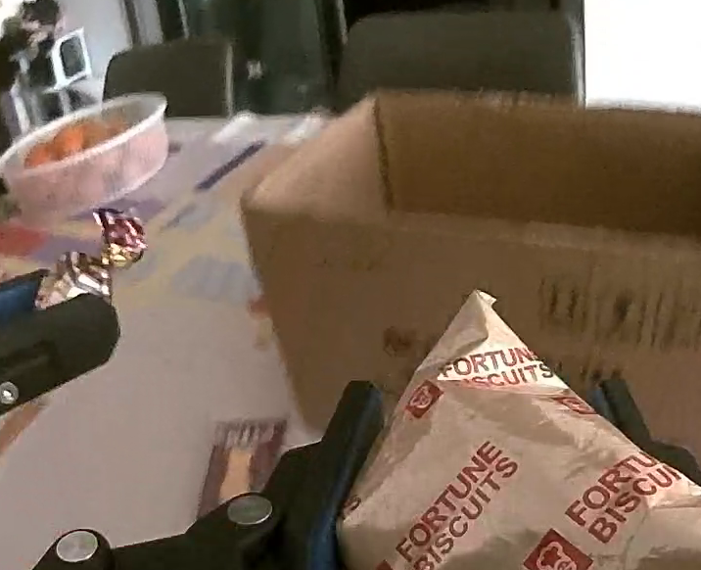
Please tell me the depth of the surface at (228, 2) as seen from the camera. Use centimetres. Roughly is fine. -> 186cm
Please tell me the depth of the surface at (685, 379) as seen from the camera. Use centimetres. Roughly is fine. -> 20cm
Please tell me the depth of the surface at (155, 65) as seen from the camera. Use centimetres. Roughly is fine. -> 102cm
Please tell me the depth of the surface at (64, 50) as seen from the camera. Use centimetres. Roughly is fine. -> 202cm
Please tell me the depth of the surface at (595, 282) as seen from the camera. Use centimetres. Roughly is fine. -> 20cm
